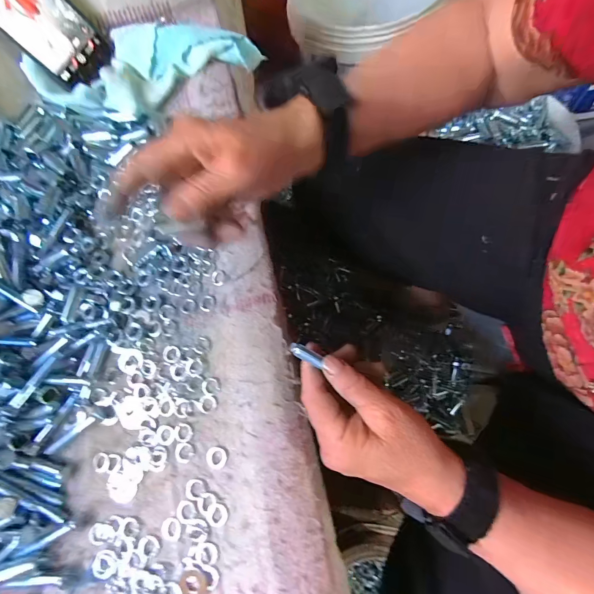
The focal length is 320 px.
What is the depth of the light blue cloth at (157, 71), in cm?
36.1
